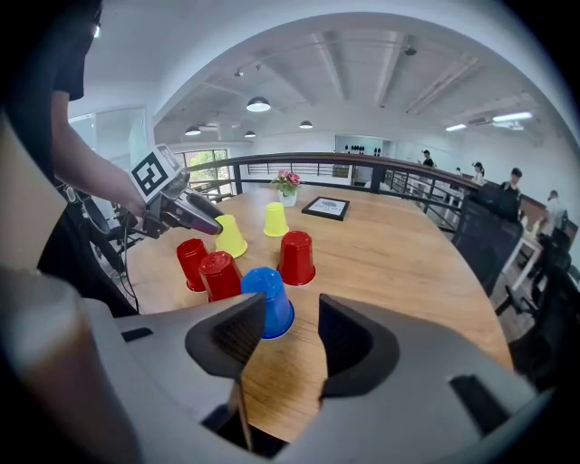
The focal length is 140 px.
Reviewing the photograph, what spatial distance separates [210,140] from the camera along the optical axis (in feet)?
14.20

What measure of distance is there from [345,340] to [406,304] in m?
0.21

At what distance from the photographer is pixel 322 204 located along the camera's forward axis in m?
0.56

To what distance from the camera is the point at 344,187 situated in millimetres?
930

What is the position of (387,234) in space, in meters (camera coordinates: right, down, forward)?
(0.290, 0.015, 0.372)

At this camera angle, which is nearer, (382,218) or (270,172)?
(382,218)

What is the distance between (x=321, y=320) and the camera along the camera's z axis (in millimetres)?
93

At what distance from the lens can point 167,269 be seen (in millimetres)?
243

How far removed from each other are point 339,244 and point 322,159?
0.80m

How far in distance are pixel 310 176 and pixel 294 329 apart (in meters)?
6.20

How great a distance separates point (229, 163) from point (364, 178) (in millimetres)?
4982

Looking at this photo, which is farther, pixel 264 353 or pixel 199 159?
pixel 199 159

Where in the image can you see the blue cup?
(271, 300)

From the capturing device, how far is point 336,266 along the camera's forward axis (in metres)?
0.27

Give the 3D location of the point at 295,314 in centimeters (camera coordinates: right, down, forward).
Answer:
(0.5, 12.5, 18.2)

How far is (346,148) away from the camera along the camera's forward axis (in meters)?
5.22

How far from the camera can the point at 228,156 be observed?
551.1 centimetres

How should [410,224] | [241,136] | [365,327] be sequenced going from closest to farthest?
[365,327] < [410,224] < [241,136]
